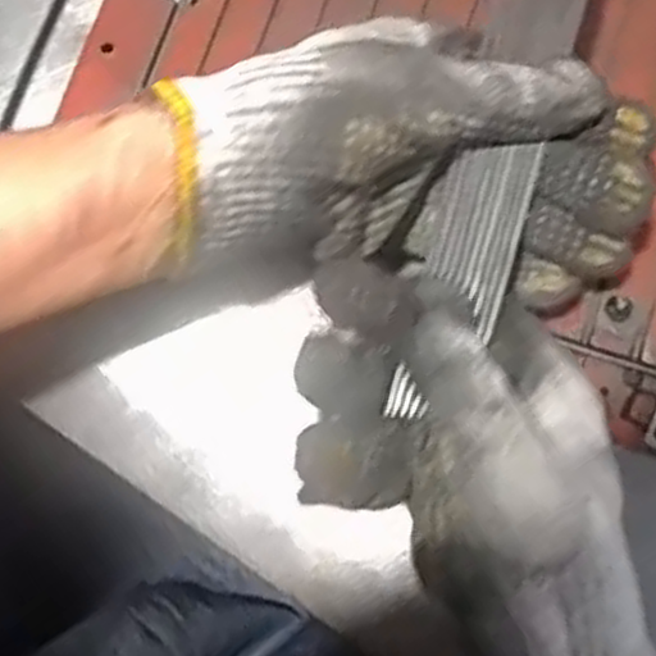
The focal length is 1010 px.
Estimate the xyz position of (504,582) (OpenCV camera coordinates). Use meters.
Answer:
(0.051, 0.072, 0.294)

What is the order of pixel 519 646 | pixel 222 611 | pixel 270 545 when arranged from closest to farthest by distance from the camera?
pixel 519 646, pixel 270 545, pixel 222 611

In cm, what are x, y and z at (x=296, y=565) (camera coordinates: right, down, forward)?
(-1.2, 9.2, 40.7)

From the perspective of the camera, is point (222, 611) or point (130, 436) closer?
point (130, 436)

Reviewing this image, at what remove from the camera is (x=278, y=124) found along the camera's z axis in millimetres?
299

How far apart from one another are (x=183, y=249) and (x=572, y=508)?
0.139 metres

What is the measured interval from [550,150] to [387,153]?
0.206ft

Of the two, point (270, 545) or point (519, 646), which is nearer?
point (519, 646)

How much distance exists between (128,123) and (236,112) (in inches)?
1.26

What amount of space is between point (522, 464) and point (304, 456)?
6.4cm

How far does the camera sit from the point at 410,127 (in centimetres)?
30.7

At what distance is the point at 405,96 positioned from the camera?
308 mm

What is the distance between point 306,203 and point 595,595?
0.469 ft

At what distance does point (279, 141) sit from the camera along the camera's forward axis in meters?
0.300

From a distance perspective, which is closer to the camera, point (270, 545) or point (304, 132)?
point (304, 132)

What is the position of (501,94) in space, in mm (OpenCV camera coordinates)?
(56, -76, 320)

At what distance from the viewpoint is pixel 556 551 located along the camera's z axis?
29.0 centimetres

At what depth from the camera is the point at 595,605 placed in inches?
11.38

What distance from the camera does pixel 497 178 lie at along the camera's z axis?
341 mm

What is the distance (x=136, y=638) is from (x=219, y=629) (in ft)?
0.228

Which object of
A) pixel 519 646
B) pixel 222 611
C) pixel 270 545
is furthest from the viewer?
pixel 222 611

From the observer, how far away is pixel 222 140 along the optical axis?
0.977ft

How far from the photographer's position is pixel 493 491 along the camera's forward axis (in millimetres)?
295
